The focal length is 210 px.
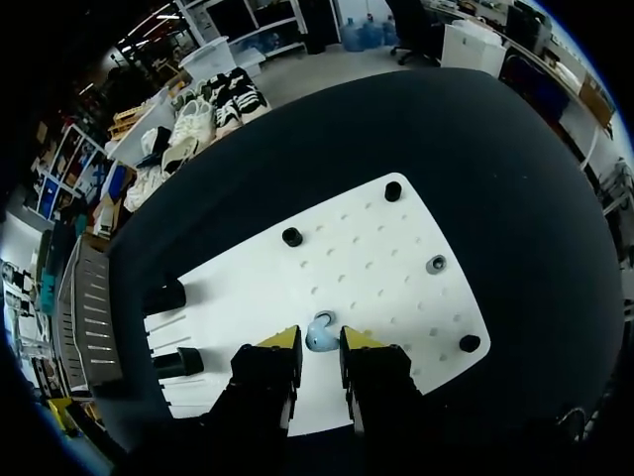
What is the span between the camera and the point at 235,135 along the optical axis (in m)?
0.224

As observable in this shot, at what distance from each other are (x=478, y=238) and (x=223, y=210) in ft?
0.750

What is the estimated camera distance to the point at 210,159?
0.719 ft

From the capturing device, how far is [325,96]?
215mm

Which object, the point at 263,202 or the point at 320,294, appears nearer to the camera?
the point at 320,294

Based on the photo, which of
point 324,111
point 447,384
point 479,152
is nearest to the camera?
point 447,384

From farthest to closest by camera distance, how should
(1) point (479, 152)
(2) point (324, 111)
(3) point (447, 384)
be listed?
(2) point (324, 111), (1) point (479, 152), (3) point (447, 384)

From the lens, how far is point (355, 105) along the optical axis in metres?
0.199

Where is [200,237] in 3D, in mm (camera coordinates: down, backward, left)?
(-11, -182, 120)

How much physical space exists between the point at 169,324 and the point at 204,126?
0.731m

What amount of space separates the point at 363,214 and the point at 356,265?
1.48 inches

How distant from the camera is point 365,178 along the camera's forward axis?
0.166 meters

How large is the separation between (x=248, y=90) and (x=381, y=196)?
71.3 cm

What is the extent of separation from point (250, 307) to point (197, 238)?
0.319ft

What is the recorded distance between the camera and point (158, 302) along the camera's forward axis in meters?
0.140

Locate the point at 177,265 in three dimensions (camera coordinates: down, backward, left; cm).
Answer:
(1.7, -18.0, 14.9)

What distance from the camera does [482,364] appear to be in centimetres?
10.3

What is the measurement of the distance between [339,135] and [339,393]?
0.727 ft

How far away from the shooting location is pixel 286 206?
171mm

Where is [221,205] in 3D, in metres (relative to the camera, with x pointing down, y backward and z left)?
(-0.043, -0.188, 0.099)

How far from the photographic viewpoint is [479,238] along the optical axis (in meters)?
0.131

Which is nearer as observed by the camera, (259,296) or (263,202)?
(259,296)
